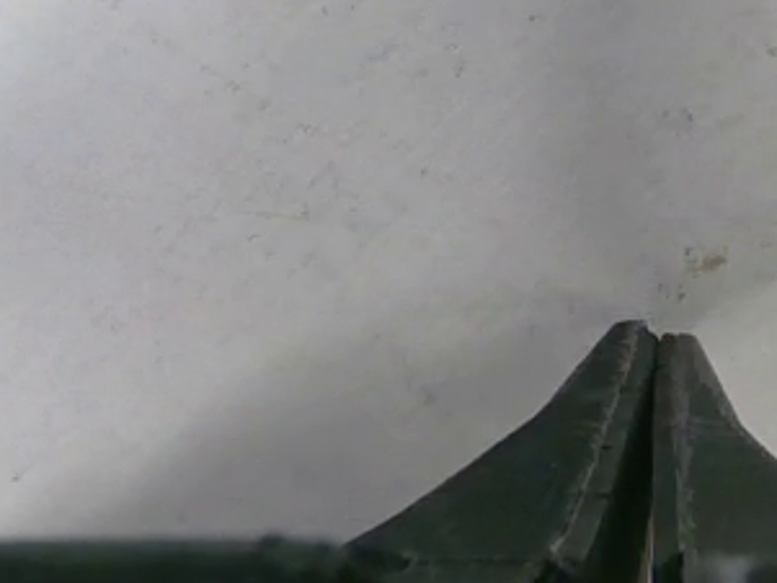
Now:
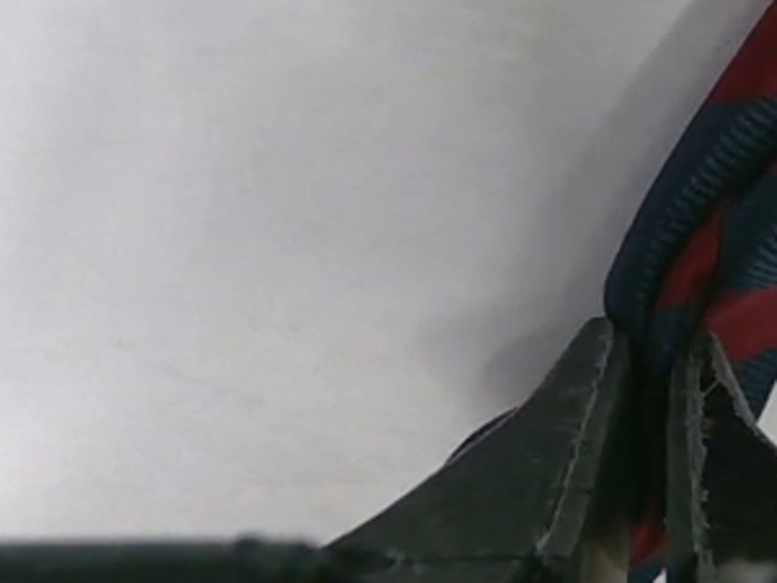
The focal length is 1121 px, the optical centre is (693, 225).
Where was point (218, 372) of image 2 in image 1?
[221, 56]
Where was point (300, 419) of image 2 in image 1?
[310, 134]
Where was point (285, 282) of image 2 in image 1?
out of view
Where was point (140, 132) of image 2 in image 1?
out of view
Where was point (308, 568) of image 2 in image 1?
on the gripper
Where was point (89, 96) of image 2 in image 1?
out of view
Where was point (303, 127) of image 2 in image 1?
out of view
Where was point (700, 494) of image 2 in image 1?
on the gripper
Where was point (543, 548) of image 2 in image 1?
on the gripper
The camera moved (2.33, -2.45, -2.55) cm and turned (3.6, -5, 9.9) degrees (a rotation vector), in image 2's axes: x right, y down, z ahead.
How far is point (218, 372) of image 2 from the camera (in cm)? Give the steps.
Same point in image 1: (221, 56)
Lens distortion: small
Corrected for the turn = (221, 56) rotated by (-3.6, 5, -9.9) degrees = (319, 203)
Disparity in y = 203 − 372 = -169 px
Pixels from centre = 203 − 225 = -22 px
Depth = (focal length × move down − pixels from centre × move ahead) / disparity = (1121 × (-2.45) − (-22) × (-2.55)) / (-169) = (-2746.45 − 56.1) / (-169) = -2802.55 / (-169) = 16.6 cm
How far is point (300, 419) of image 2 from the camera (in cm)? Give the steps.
Same point in image 1: (310, 134)
Lens distortion: small
Corrected for the turn = (310, 134) rotated by (-3.6, 5, -9.9) degrees = (413, 263)
Disparity in y = 263 − 419 = -156 px
Pixels from centre = 263 − 225 = 38 px
Depth = (focal length × move down − pixels from centre × move ahead) / disparity = (1121 × (-2.45) − 38 × (-2.55)) / (-156) = (-2746.45 − (-96.9)) / (-156) = -2649.55 / (-156) = 17.0 cm
